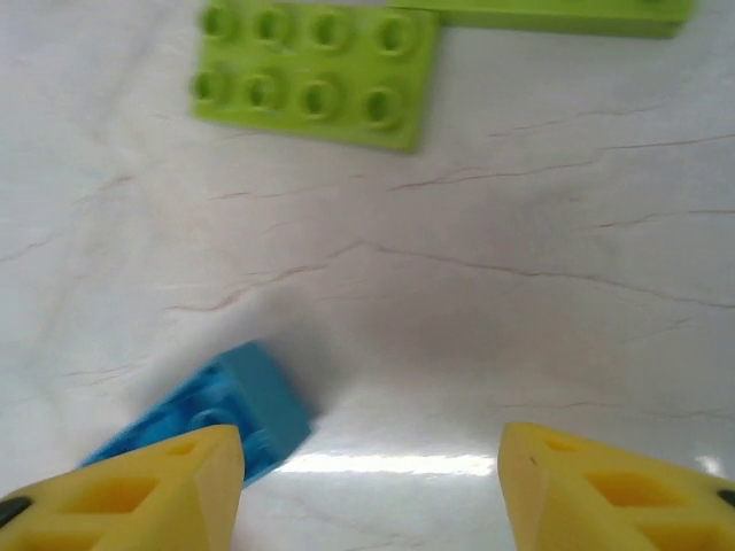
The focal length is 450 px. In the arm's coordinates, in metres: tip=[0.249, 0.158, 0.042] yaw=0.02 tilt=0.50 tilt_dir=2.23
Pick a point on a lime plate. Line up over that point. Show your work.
Lime plate: at (317, 76)
Where the gripper would land: (404, 399)
Gap right in the picture ≈ -0.019 m
Gap up in the picture ≈ 0.084 m
Picture right, in the arm's axes = (cos(yaw), sin(yaw)) = (cos(0.02), sin(0.02)) = (1.000, 0.020)
Picture up, in the arm's axes = (-sin(yaw), cos(yaw)) = (-0.020, 1.000)
Move = gap right · picture right + gap up · picture up = -0.019 · (1.000, 0.020) + 0.084 · (-0.020, 1.000) = (-0.021, 0.084) m
Goal = tip + move = (0.249, 0.158) + (-0.021, 0.084) = (0.228, 0.242) m
Distance to move = √((-0.021)² + 0.084²) = 0.087 m
Lined up before the move (within 0.02 m)? 0.087 ≥ 0.02, so no
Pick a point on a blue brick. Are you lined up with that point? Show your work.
Blue brick: at (236, 401)
Where the gripper would land: (404, 399)
Gap right in the picture ≈ -0.039 m
Gap up in the picture ≈ 0.003 m
Picture right, in the arm's axes = (cos(yaw), sin(yaw)) = (cos(0.02), sin(0.02)) = (1.000, 0.020)
Picture up, in the arm's axes = (-sin(yaw), cos(yaw)) = (-0.020, 1.000)
Move = gap right · picture right + gap up · picture up = -0.039 · (1.000, 0.020) + 0.003 · (-0.020, 1.000) = (-0.039, 0.002) m
Goal = tip + move = (0.249, 0.158) + (-0.039, 0.002) = (0.210, 0.160) m
Distance to move = √((-0.039)² + 0.002²) = 0.039 m
Lined up (within 0.02 m)? 0.039 ≥ 0.02, so no
